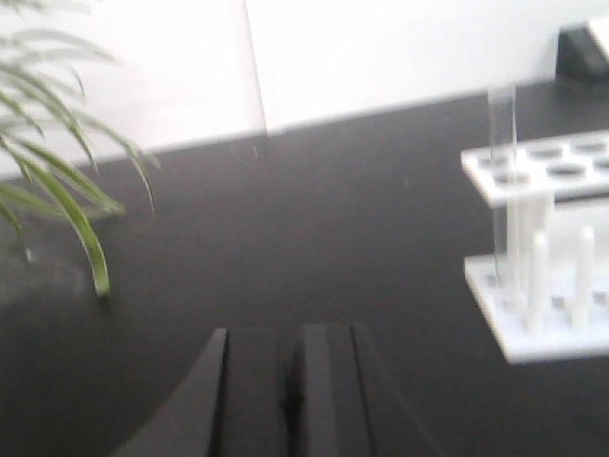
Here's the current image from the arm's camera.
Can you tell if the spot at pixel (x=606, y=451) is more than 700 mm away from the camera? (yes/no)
no

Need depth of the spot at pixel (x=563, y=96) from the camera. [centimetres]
approximately 80.4 cm

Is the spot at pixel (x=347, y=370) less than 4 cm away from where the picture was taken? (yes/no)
no

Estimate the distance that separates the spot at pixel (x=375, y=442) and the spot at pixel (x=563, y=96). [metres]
approximately 0.825 m

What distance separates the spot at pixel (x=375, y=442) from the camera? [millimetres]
approximately 81 mm

